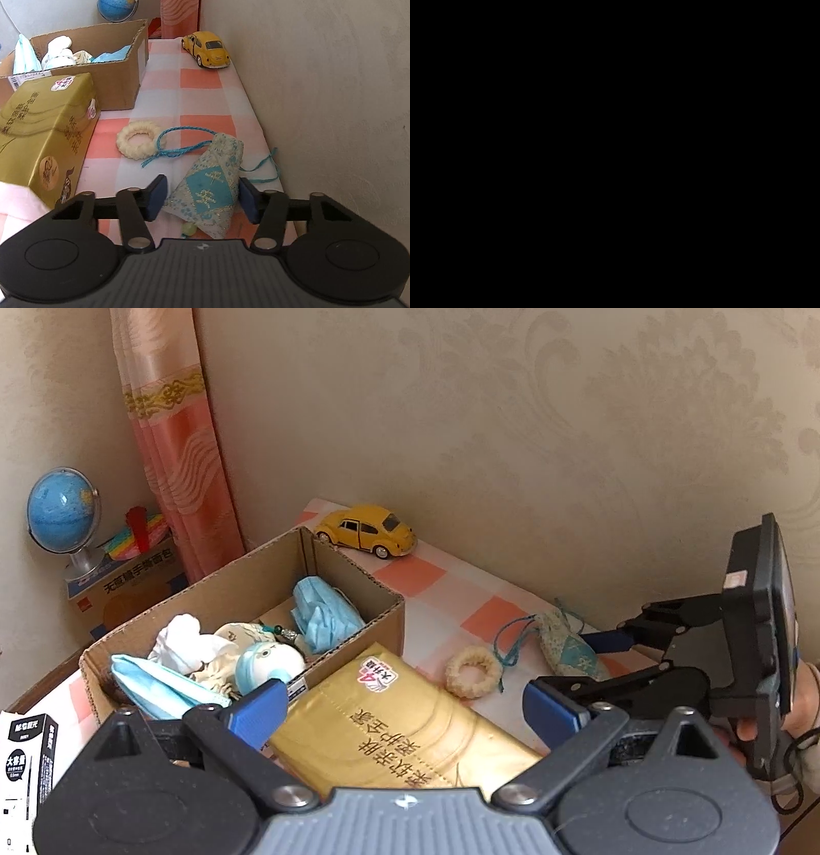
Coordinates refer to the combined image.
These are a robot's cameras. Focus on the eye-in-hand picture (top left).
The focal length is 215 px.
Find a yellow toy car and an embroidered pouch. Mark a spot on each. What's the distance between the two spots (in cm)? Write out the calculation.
Yellow toy car: pixel (207, 52), depth: about 30.5 cm
Embroidered pouch: pixel (213, 187), depth: about 14.2 cm
Difference in the image plane: about 15.6 cm
Depth difference = 30.5 - 14.2 = 16.3 cm
Straight-line distance = sqrt(difference in the image plane^2 + depth difference^2) = sqrt(15.6^2 + 16.3^2) = 22.6 cm
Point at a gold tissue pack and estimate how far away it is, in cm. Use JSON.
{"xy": [38, 124], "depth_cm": 12.6}
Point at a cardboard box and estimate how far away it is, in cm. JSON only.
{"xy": [119, 86], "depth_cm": 21.1}
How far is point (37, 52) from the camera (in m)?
0.281
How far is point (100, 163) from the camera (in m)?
0.179
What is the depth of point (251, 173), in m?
0.182
